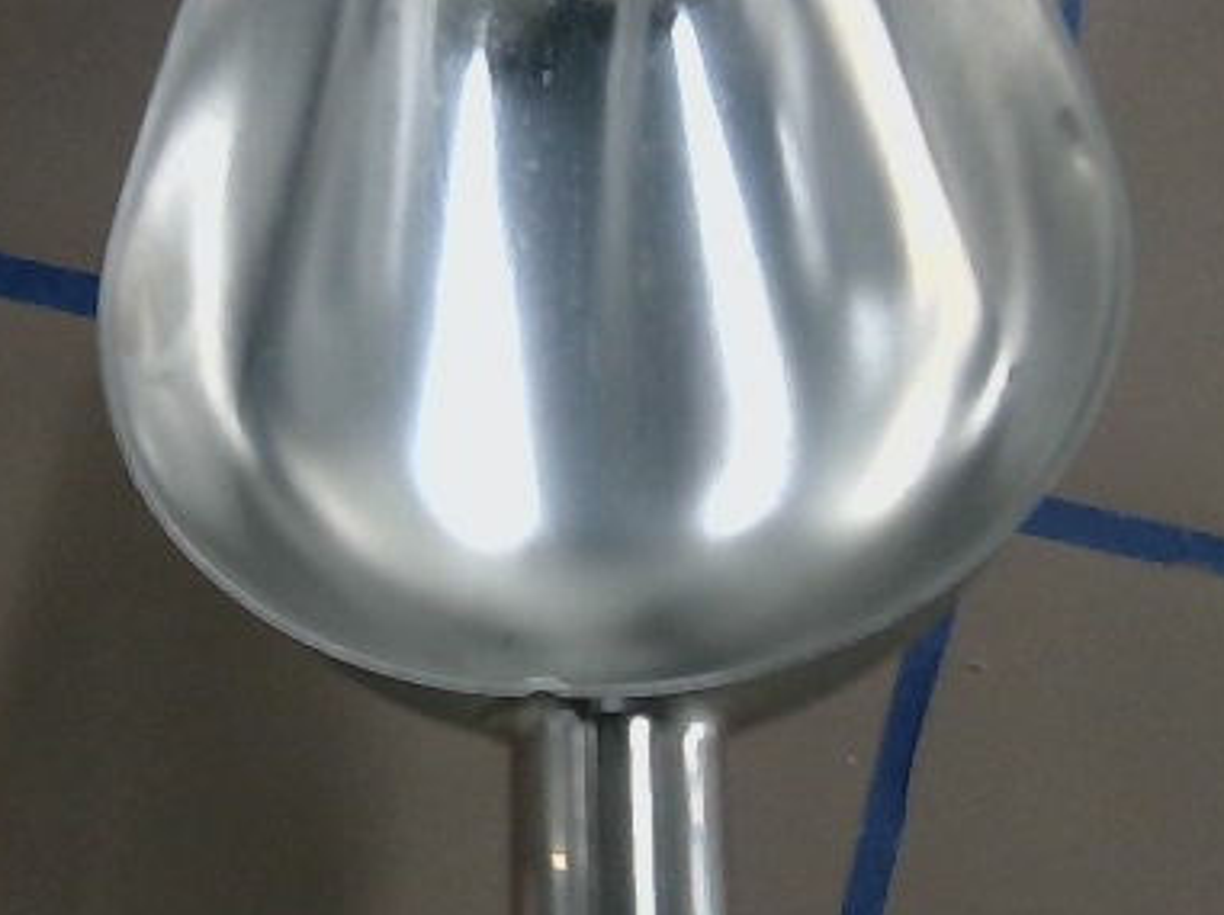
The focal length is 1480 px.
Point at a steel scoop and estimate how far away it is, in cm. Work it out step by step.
Pixel: (589, 181)
Edges: (103, 295), (949, 591)
Span in pixels = sqrt((949 - 103)**2 + (591 - 295)**2) = 896 px
Physical span ~ 8.9 cm
Depth = focal length * physical span / span in pixels = 1480 * 8.9 / 896 = 14.7 cm
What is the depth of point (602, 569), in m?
0.142
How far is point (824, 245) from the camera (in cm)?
15.0
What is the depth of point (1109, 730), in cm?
34.4
